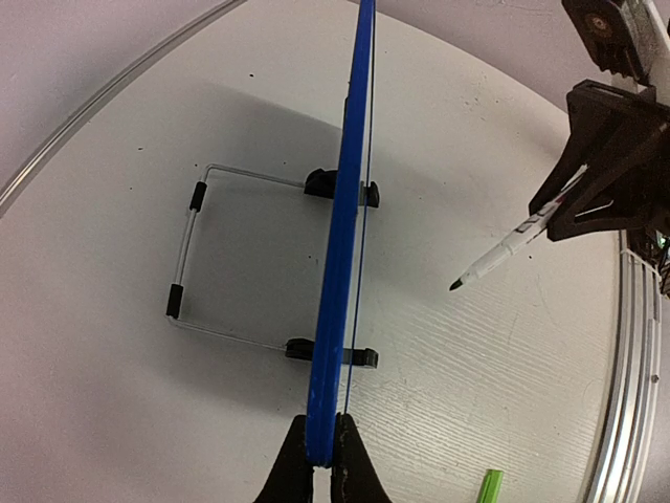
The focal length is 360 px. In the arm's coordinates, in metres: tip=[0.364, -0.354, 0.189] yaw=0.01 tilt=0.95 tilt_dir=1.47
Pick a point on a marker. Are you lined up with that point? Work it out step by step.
Marker: at (534, 225)
Spot straight below the gripper: (291, 422)
Gap right in the picture: about 0.108 m
Gap up in the picture: about 0.085 m
Picture right, in the arm's axes = (cos(yaw), sin(yaw)) = (cos(0.01), sin(0.01)) = (1.000, 0.010)
Picture up, in the arm's axes = (-sin(yaw), cos(yaw)) = (-0.010, 1.000)
Move = gap right * picture right + gap up * picture up = 0.108 * (1.000, 0.010) + 0.085 * (-0.010, 1.000) = (0.107, 0.086) m
New position = tip + move = (0.364, -0.354) + (0.107, 0.086) = (0.471, -0.268) m
Distance to move = sqrt(0.107^2 + 0.086^2) = 0.137 m
Lined up (within 0.02 m)? 0.137 >= 0.02, so no
